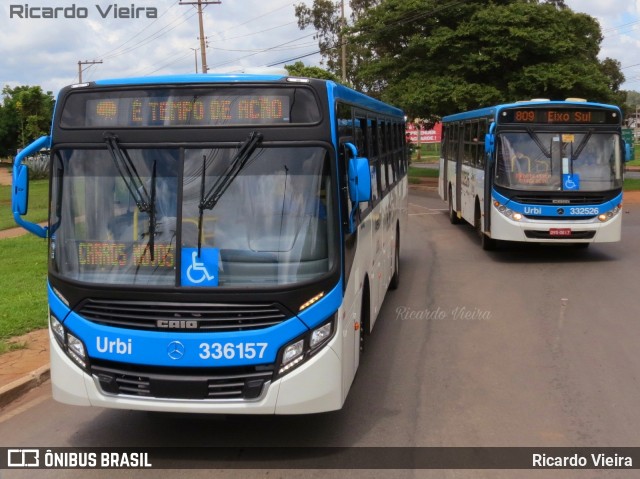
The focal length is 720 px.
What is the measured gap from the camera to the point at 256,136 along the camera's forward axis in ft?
16.2

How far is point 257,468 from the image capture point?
4992 mm

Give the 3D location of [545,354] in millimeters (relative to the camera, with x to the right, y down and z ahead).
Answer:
(2420, 1234, 7715)

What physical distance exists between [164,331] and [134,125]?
58.4 inches

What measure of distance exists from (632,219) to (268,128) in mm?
18507

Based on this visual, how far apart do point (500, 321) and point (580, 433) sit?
12.2 ft

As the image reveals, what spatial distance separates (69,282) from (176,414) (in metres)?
1.20

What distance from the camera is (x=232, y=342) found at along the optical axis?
4773mm

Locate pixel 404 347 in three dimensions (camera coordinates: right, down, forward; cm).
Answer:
(95, 122, 812)

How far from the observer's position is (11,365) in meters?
7.30

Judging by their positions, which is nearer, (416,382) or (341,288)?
(341,288)

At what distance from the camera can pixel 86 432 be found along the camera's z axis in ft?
18.8

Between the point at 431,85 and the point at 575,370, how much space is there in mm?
25261

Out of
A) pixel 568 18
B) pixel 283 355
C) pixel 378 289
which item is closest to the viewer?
pixel 283 355

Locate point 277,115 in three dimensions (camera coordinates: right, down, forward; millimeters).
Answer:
(-297, -867, 5023)

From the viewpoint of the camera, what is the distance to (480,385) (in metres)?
6.76

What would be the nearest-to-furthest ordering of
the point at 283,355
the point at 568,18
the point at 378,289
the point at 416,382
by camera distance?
the point at 283,355 → the point at 416,382 → the point at 378,289 → the point at 568,18

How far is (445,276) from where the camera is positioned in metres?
12.4

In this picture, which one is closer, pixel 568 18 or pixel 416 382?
pixel 416 382

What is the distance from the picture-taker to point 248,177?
4953 millimetres

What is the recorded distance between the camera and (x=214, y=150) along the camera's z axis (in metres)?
4.98

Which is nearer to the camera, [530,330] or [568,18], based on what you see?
[530,330]

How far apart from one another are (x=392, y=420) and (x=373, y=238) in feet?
7.61
